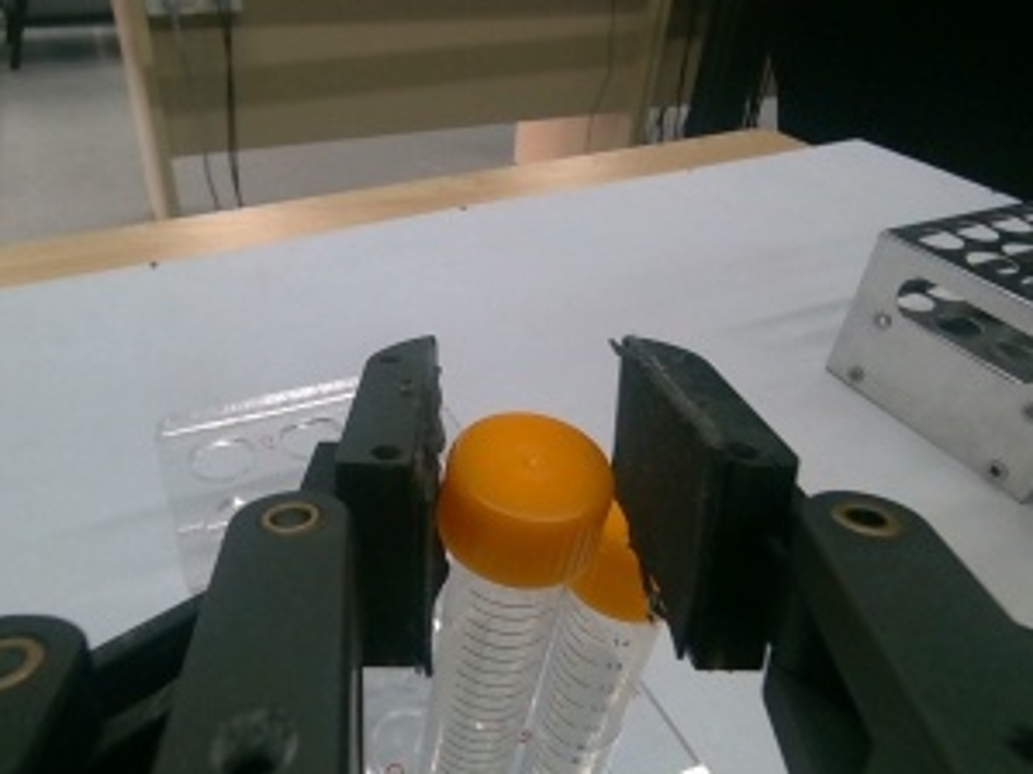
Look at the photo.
**If I'm looking through this camera, how far away is the orange cap at pixel column 530, row 485 (meters)?**
0.094 m.

**For a two-finger grasp, how wide is the orange cap at pixel column 530, row 485 (meters)?**
0.020 m.

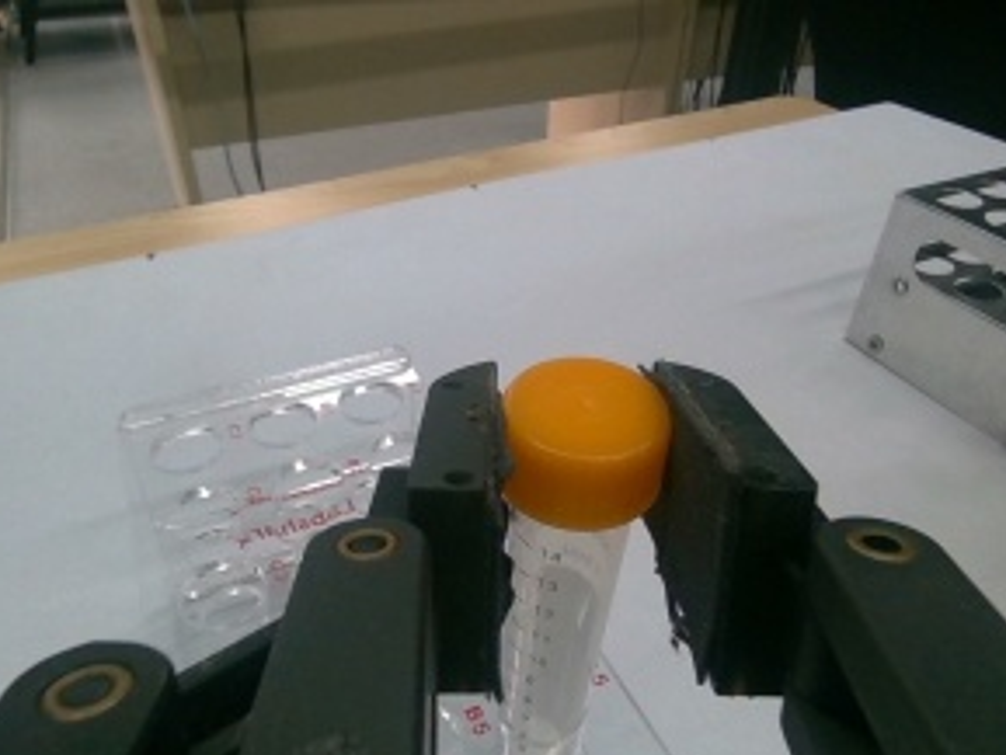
**If I'm looking through this camera, how far away is the orange cap at pixel column 586, row 419 (meters)?**
0.093 m.

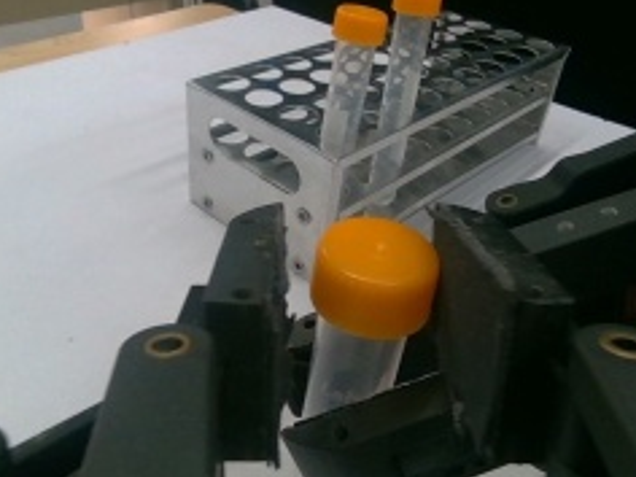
**If I'm looking through this camera, how far away is the orange cap at pixel column 375, row 260 (meters)?**
0.099 m.

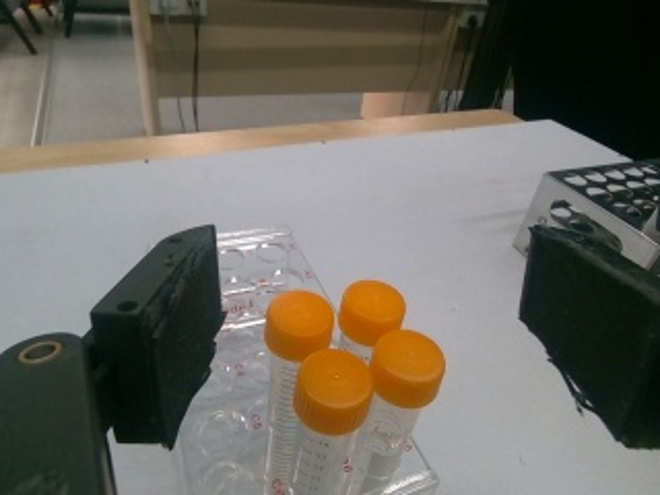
**If I'm looking through this camera, how far away is the orange-capped tube at pixel column 372, row 302 (meters)?**
0.143 m.

